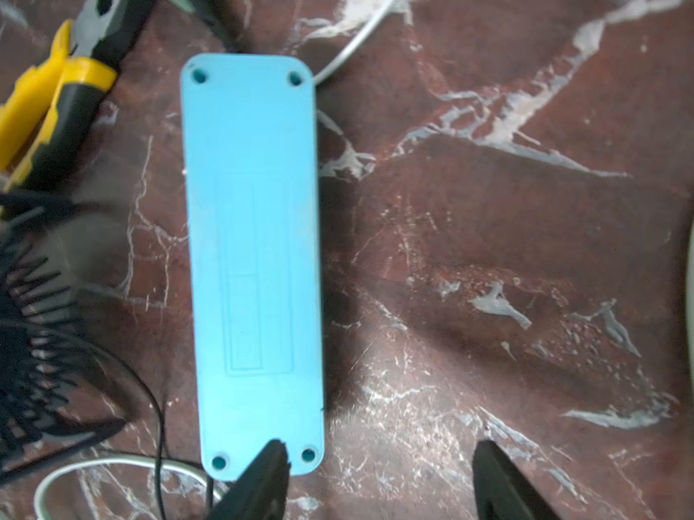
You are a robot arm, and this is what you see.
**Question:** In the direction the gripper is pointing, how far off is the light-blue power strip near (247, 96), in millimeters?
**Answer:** 81mm.

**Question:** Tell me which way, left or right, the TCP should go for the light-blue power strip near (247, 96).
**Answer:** Left.

